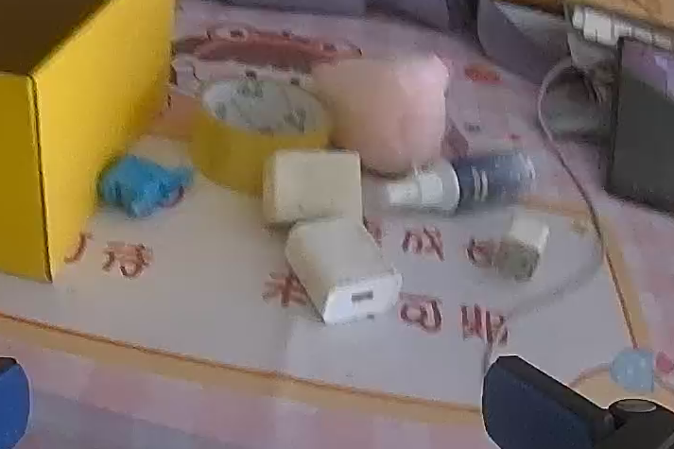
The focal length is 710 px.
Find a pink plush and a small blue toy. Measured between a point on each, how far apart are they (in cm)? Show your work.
Pink plush: pixel (390, 110), depth ~ 43.2 cm
Small blue toy: pixel (140, 181), depth ~ 40.0 cm
Offset in the image plane ~ 15.7 cm
Depth offset = 43.2 - 40.0 = 3.2 cm
Total distance = sqrt(offset in the image plane**2 + depth offset**2) = sqrt(15.7**2 + 3.2**2) = 16.0 cm
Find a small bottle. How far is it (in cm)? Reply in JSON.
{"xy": [455, 181], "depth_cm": 42.4}
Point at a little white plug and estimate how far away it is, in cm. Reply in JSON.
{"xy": [521, 246], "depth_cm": 38.7}
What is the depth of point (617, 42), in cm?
54.1
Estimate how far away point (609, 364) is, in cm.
34.6
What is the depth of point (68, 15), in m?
0.490
